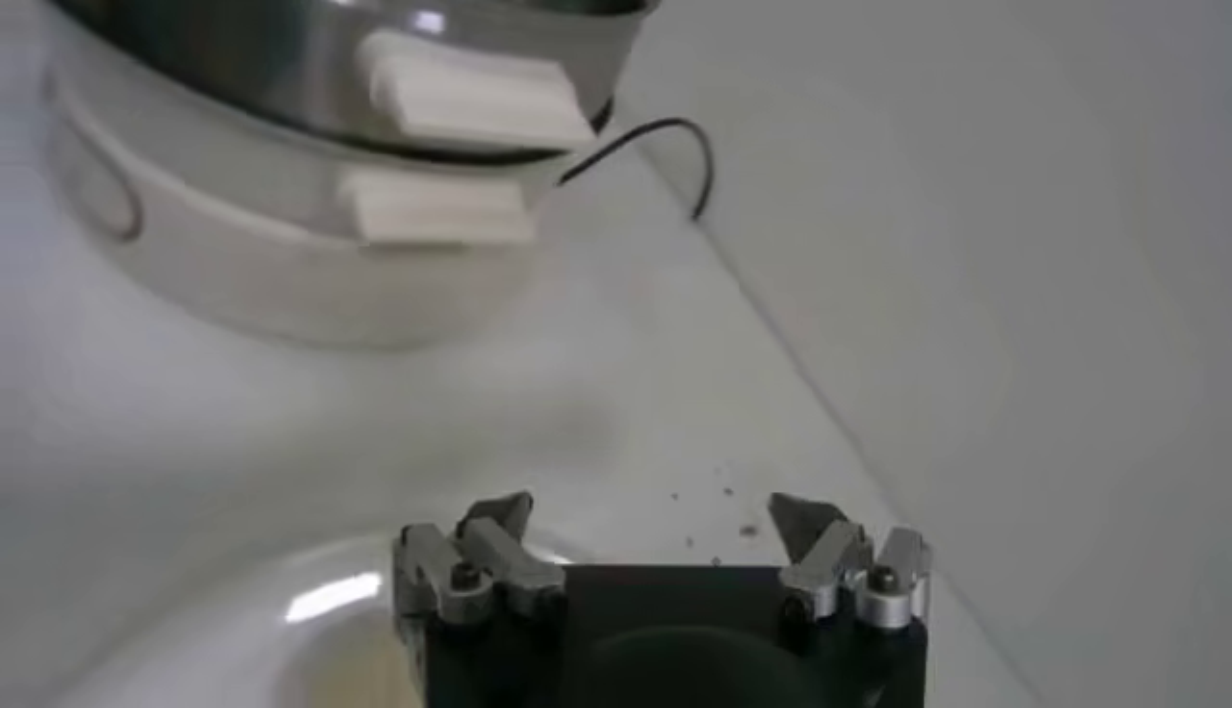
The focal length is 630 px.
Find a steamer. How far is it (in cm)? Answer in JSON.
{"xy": [289, 176], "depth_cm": 26.3}
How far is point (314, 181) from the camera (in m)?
0.27
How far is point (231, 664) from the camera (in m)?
0.25
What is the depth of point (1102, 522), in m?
0.38
